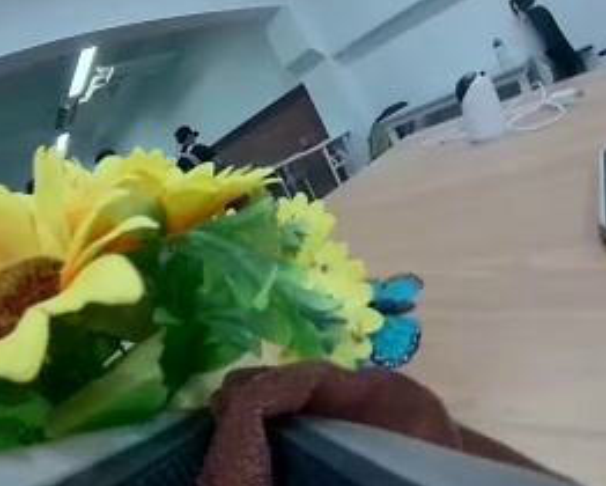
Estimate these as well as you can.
Depth to the point at (516, 211), please.
Answer:
0.30m
Estimate the camera's range to the point at (556, 246).
Answer:
0.23m
At what distance from the camera does the point at (551, 77) appear?
Answer:
2.12m
How far does the camera sit from the point at (528, 86)?
Answer:
1.79m
What is the distance between the camera and the point at (530, 8)?
Answer:
1.72m
How far does the point at (324, 102) lie from the point of view of this shot?
Answer:
3.45m
Let me know the depth of the point at (230, 146).
Answer:
4.66m
Please give distance of the point at (530, 8) from the point at (528, 86).
Answer:
0.51m
